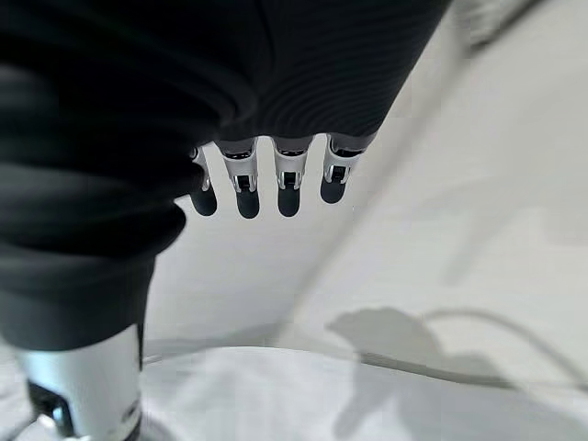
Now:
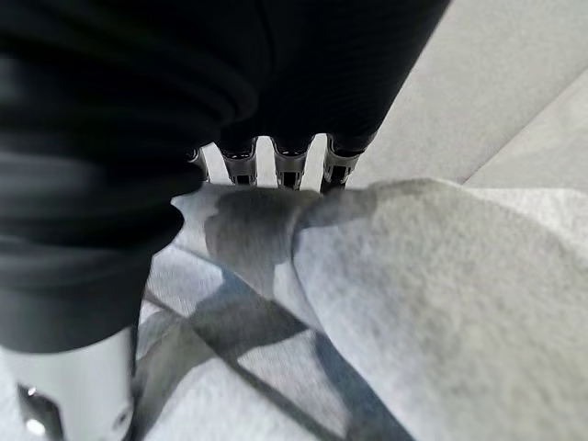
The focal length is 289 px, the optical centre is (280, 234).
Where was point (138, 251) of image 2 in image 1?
on the gripper
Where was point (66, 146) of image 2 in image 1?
on the gripper
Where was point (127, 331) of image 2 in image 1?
on the gripper
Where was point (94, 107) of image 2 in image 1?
on the gripper
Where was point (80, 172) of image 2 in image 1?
on the gripper
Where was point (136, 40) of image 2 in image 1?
on the gripper
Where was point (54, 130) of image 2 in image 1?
on the gripper
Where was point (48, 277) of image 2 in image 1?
on the gripper
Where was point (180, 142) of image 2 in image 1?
on the gripper
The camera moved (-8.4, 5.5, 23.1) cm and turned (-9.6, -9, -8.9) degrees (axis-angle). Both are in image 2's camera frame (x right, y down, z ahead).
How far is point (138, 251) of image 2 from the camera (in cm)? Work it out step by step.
Same point in image 1: it moves with the camera, so can't triangulate
Depth ≈ 6.4 cm
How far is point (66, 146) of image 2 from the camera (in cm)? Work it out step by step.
Same point in image 1: it moves with the camera, so can't triangulate
Depth ≈ 5.1 cm
